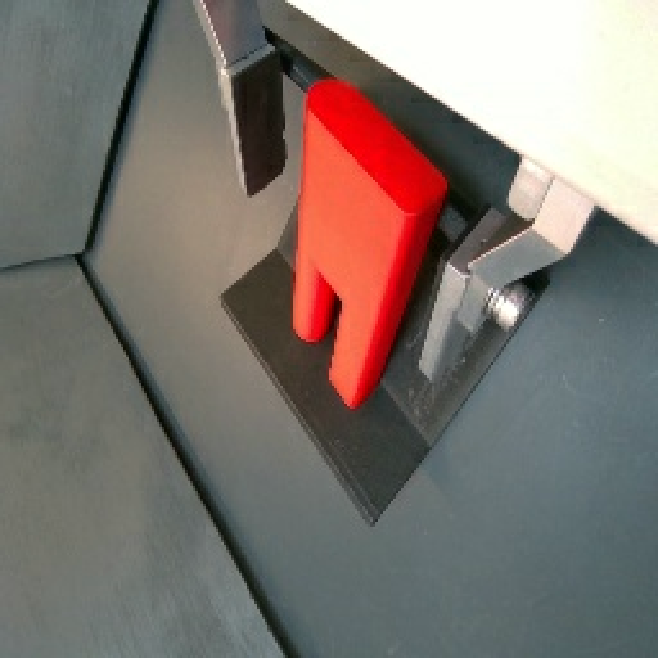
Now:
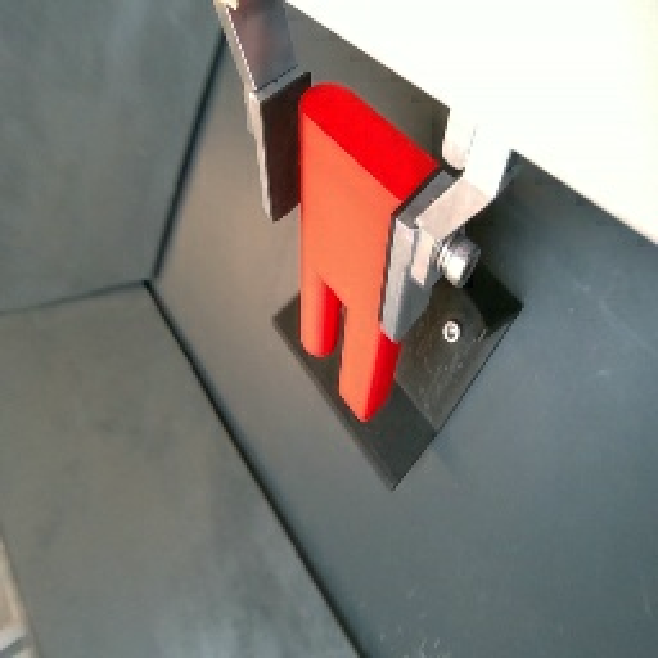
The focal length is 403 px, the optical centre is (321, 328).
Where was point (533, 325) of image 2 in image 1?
[562, 308]
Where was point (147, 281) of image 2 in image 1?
[79, 255]
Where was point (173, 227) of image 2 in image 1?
[110, 190]
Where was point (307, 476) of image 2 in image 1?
[264, 497]
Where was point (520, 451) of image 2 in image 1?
[540, 474]
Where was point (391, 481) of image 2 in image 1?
[371, 514]
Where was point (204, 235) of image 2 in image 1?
[145, 198]
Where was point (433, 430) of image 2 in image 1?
[425, 445]
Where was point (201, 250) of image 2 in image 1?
[142, 217]
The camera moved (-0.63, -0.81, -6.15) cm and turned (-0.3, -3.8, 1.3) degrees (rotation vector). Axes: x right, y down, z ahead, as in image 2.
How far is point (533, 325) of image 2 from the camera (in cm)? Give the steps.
In image 1: (562, 308)
Lens distortion: small
Without the rotation = (562, 308) rotated by (0.3, 3.8, -1.3) degrees = (599, 299)
Parallax in x = 599 - 533 = 66 px
Pixels from centre = 599 - 321 = 278 px
Depth = (focal length * move right - pixels from centre * move ahead) / parallax = (403 * (-0.63) - 278 * (-6.15)) / 66 = (-253.89 - (-1709.7)) / 66 = 1455.81 / 66 = 22.1 cm
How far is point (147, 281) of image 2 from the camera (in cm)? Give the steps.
In image 1: (79, 255)
Lens distortion: small, but non-square pixels can throw off triangulation
Depth by eye ~ 44.6 cm
